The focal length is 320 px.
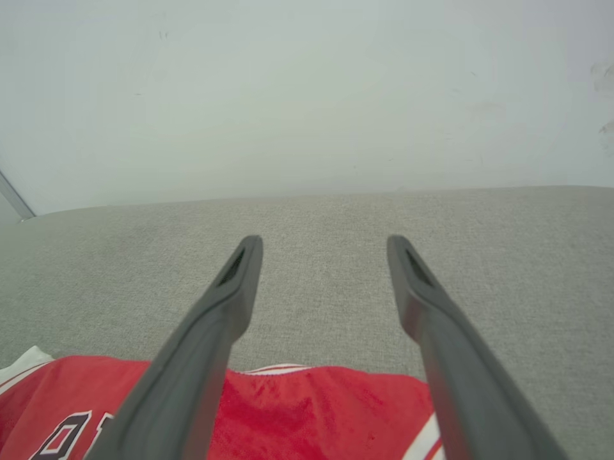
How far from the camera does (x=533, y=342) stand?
0.742 ft

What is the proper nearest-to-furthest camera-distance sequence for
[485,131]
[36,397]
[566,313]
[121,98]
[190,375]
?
1. [190,375]
2. [36,397]
3. [566,313]
4. [485,131]
5. [121,98]

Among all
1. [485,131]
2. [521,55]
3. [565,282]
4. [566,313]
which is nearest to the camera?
[566,313]

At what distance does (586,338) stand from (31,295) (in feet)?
1.885

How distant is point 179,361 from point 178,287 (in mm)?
304

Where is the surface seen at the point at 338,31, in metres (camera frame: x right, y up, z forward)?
(0.049, 0.318, 0.488)

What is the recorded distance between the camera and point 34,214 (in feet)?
3.006

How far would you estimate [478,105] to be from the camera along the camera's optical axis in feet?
1.655

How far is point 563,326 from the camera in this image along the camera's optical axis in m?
0.232

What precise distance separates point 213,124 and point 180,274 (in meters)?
0.375

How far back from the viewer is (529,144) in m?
0.520

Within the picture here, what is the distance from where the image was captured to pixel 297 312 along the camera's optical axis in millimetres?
286

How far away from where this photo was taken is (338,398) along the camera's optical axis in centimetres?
18.9

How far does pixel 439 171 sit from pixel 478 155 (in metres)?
0.071

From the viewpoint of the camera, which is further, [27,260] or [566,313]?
[27,260]

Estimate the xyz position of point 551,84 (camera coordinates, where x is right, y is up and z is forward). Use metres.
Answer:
(0.388, 0.231, 0.463)

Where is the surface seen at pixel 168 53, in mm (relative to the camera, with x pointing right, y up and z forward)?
(-252, 321, 564)

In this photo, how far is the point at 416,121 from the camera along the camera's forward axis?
21.27 inches

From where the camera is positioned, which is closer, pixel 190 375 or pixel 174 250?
pixel 190 375

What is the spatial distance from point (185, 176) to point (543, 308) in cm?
69.0

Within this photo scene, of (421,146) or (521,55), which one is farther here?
(421,146)

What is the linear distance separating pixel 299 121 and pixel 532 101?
39.7 cm

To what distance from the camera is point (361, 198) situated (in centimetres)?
45.1
